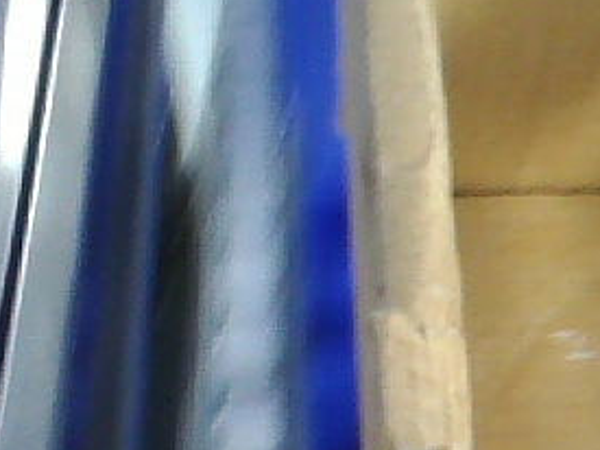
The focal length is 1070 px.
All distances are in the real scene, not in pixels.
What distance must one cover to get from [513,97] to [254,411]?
0.132 m

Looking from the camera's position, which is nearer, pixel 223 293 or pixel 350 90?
pixel 350 90

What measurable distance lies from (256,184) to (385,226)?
269 millimetres

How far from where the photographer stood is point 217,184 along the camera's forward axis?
40.2cm

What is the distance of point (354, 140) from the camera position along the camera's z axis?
0.125m

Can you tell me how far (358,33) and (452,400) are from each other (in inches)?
1.79

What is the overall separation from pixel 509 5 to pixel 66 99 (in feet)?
0.801

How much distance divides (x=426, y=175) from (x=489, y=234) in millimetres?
229

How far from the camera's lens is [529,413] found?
0.989 feet

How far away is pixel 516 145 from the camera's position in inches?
12.75

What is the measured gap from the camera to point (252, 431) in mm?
350

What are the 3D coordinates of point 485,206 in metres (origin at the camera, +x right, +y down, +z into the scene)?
(0.060, -0.006, 0.346)

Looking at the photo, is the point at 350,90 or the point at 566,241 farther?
the point at 566,241

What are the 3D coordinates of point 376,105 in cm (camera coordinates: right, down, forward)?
(0.8, -1.3, 11.9)

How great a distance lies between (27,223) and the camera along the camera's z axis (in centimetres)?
42.7

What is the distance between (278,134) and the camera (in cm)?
38.2

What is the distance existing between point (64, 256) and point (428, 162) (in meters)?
0.318

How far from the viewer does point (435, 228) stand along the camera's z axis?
0.371ft

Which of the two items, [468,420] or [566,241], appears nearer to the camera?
[468,420]

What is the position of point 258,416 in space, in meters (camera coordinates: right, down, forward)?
(-0.013, 0.062, 0.349)

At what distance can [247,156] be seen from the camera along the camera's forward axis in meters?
0.393
